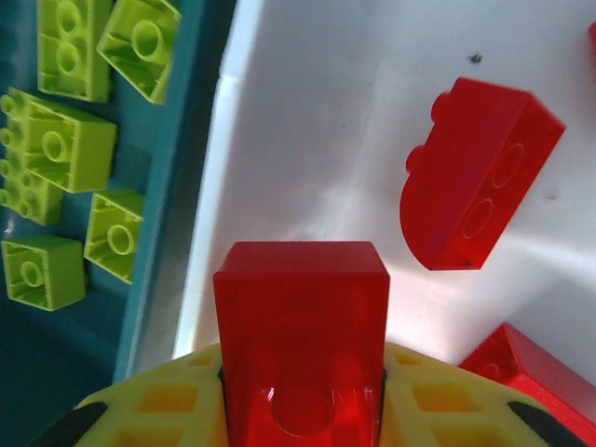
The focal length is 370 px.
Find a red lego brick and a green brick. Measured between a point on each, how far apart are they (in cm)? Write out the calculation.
Red lego brick: at (301, 306), depth ≈ 7.0 cm
Green brick: at (44, 274), depth ≈ 17.1 cm
Gap in the image plane ≈ 12.2 cm
Depth gap = 17.1 − 7.0 = 10.1 cm
Distance = √(gap in the image plane² + depth gap²) = √(12.2² + 10.1²) = 15.8 cm
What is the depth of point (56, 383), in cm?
18.0
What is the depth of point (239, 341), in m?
0.071
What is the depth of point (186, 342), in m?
0.094
